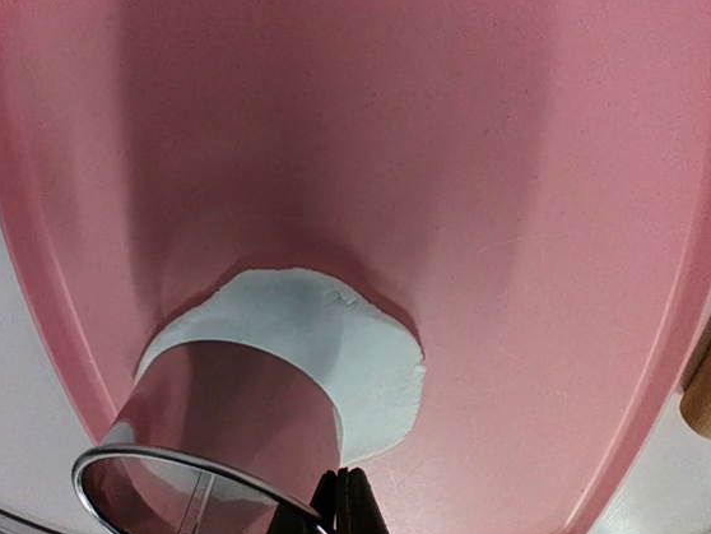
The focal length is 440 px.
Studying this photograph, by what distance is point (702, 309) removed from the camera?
0.395 feet

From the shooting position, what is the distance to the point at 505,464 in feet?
0.54

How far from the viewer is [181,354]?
0.10 metres

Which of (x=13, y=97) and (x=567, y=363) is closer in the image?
(x=13, y=97)

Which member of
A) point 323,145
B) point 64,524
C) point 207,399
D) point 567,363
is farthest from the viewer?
point 64,524

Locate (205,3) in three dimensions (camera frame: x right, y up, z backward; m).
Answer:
(-0.036, 0.065, -0.090)

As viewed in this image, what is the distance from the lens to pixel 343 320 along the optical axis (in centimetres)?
12.3

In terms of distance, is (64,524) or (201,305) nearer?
(201,305)

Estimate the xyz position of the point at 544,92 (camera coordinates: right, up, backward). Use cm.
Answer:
(4.9, 4.5, -10.1)

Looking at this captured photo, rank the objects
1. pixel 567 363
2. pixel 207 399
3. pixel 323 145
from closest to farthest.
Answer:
1. pixel 207 399
2. pixel 323 145
3. pixel 567 363

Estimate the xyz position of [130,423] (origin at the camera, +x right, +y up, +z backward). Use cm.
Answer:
(-4.6, -3.2, -7.8)

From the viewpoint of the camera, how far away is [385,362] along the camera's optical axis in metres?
0.13

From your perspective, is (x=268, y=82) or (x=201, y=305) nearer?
(x=268, y=82)

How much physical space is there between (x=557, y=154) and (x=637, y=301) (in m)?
0.06

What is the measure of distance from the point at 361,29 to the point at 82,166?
8.6cm

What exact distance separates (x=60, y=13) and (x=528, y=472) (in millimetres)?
235

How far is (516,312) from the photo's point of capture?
13.0 cm

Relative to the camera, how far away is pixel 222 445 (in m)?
0.07

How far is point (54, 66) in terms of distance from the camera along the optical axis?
0.311 ft

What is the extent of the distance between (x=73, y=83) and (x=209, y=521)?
5.03 inches

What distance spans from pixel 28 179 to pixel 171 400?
0.291 ft

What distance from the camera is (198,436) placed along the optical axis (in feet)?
0.24

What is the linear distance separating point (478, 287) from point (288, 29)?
0.09 metres
